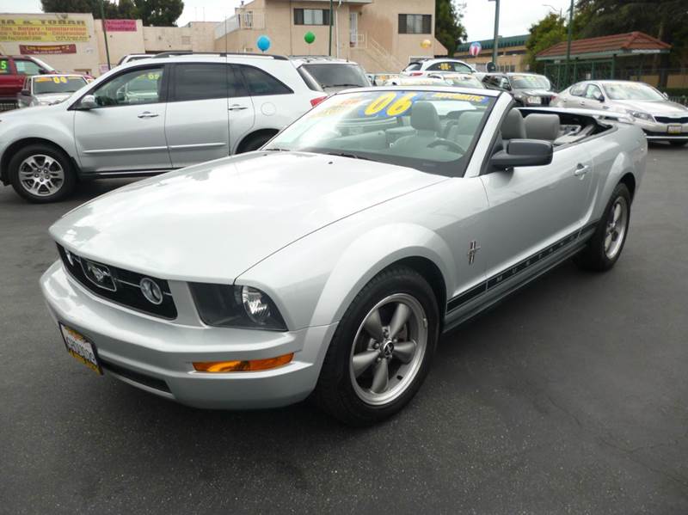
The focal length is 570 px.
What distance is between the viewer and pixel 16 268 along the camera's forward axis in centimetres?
493

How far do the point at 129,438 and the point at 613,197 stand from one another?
3.85 meters

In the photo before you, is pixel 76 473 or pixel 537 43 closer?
pixel 76 473

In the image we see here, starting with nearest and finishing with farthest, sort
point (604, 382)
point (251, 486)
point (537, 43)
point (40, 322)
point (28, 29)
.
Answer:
1. point (251, 486)
2. point (604, 382)
3. point (40, 322)
4. point (28, 29)
5. point (537, 43)

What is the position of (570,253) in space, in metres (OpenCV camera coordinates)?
(1.61, -0.03, 4.08)

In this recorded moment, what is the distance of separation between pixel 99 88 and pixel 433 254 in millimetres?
6164

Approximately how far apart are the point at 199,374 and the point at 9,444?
113cm

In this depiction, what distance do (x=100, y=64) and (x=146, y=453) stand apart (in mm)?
47858

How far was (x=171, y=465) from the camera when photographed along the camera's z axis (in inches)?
94.8

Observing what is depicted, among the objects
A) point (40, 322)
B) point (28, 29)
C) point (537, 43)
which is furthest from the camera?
point (537, 43)

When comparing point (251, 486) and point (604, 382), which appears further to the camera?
point (604, 382)

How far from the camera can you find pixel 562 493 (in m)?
2.24

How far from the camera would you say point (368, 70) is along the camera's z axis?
43.5 meters

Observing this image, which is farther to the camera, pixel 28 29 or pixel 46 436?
pixel 28 29

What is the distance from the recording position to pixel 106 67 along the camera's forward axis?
36875mm

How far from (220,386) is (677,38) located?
44092 millimetres

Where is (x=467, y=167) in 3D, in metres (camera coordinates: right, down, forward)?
(0.65, -0.48, 3.04)

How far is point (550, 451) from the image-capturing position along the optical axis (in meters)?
2.49

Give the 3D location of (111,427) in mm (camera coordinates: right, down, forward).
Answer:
(-1078, 789, 2662)

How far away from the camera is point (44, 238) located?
231 inches

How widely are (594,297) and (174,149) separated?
5393 mm

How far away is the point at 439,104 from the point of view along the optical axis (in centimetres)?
350

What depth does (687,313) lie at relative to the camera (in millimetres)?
3988
